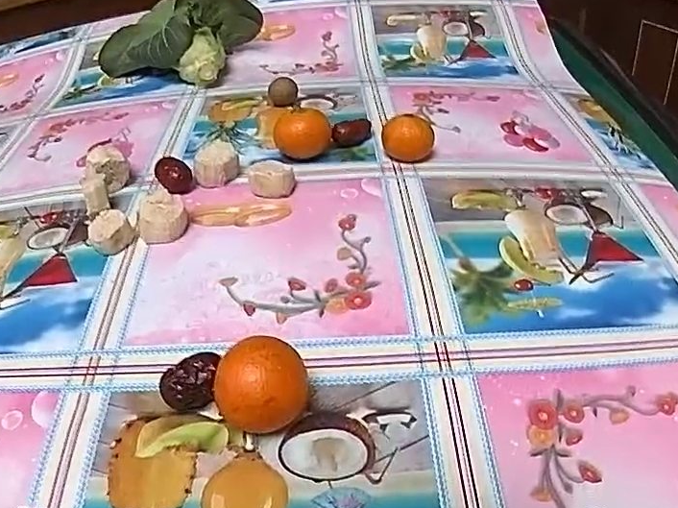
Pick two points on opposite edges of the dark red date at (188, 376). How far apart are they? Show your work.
True size: about 2.2 cm
Edge pixels: (182, 413), (192, 354)
Size in the image = sqrt((192 - 182)^2 + (413 - 354)^2) = 60 px
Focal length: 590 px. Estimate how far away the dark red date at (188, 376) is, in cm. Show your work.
Depth = focal length * true size / size in the image = 590 * 2.2 / 60 = 21.6 cm
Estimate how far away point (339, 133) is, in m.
0.355
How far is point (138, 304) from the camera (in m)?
0.266
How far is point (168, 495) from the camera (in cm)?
19.6
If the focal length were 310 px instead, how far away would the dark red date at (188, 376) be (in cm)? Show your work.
Depth = focal length * true size / size in the image = 310 * 2.2 / 60 = 11.4 cm
